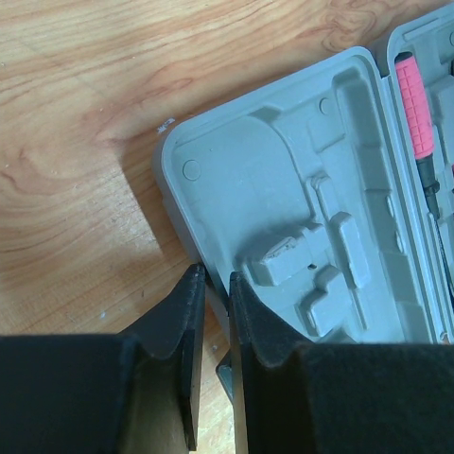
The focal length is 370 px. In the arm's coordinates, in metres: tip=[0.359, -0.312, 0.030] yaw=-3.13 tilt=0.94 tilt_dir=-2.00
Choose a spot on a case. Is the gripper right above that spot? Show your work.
Case: at (291, 188)
Going straight down, the gripper lands at: (216, 276)
Offset right in the image ≈ 0.045 m
Offset up in the image ≈ 0.037 m
Image right, in the arm's axes = (cos(yaw), sin(yaw)) = (cos(-3.13), sin(-3.13)) = (-1.000, -0.012)
Image up, in the arm's axes = (-sin(yaw), cos(yaw)) = (0.012, -1.000)
Move = offset right · image right + offset up · image up = 0.045 · (-1.000, -0.012) + 0.037 · (0.012, -1.000) = (-0.045, -0.038) m
New position = tip + move = (0.359, -0.312) + (-0.045, -0.038) = (0.314, -0.350) m
Length of the move = √((-0.045)² + (-0.038)²) = 0.059 m
Lined up (within 0.02 m)? 0.059 ≥ 0.02, so no
